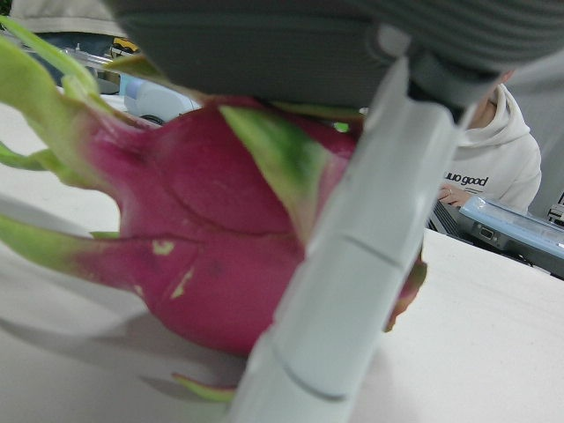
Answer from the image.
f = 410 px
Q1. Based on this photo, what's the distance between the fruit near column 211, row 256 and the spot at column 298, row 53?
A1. 6.6 centimetres

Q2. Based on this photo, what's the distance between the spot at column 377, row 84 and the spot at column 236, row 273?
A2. 6.7 centimetres

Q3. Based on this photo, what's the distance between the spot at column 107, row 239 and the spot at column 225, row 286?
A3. 4.2 centimetres

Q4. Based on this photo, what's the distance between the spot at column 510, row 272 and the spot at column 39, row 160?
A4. 38.6 centimetres

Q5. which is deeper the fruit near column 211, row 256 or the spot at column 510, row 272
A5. the spot at column 510, row 272

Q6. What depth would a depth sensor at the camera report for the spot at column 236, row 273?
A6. 12.2 centimetres

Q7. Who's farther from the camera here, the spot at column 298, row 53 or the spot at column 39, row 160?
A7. the spot at column 39, row 160

